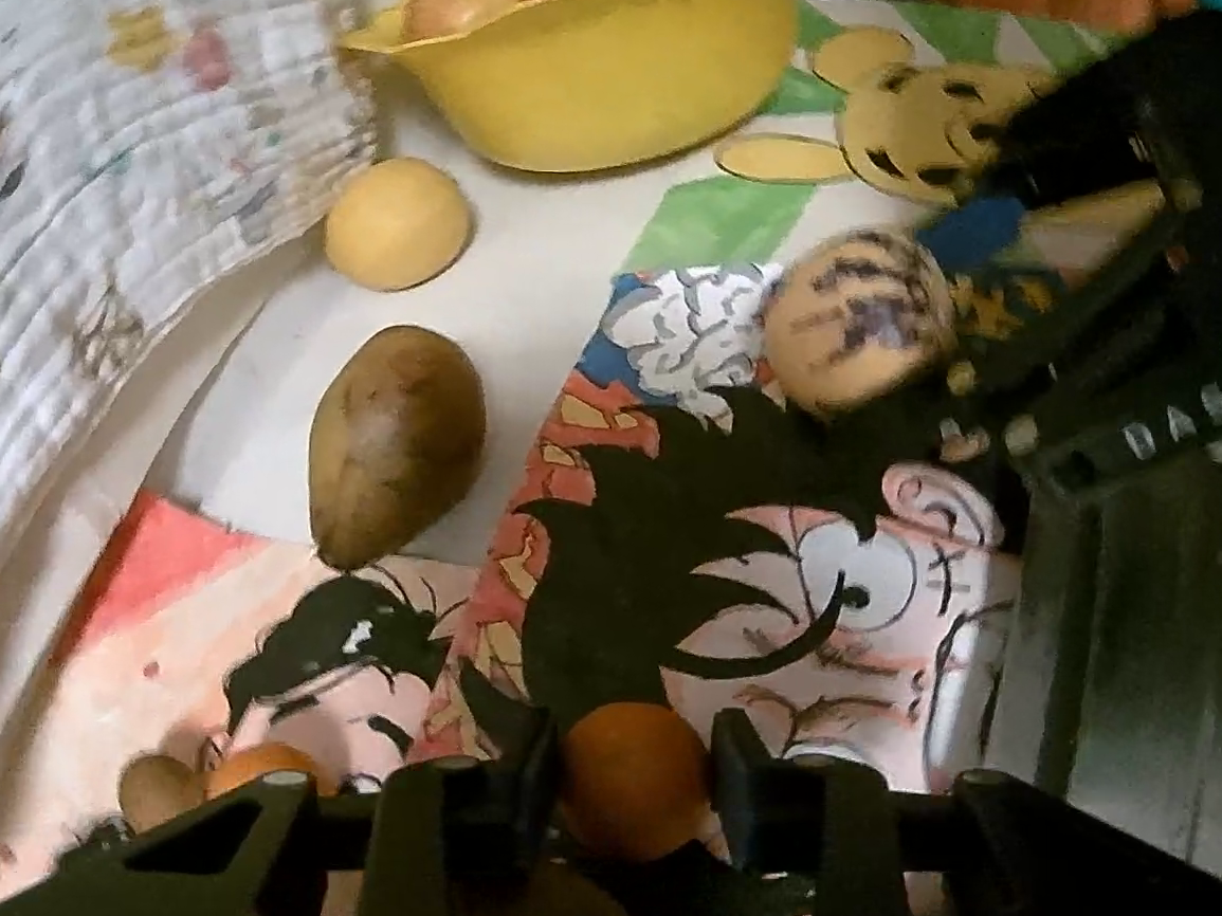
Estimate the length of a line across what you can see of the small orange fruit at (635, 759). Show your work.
Real span ≈ 3.2 cm
Opposite edges: (634, 702), (637, 860)
Span in the image = √((637 − 634)² + (860 − 702)²) = 158 px
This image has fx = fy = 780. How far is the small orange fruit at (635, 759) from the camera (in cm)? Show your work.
Depth = focal length × real span ÷ span in the image = 780 × 3.2 ÷ 158 = 15.8 cm
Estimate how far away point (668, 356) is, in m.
0.25
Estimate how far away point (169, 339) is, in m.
0.25
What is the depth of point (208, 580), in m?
0.25
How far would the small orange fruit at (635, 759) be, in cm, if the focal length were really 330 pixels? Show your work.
Depth = focal length × real span ÷ span in the image = 330 × 3.2 ÷ 158 = 6.7 cm
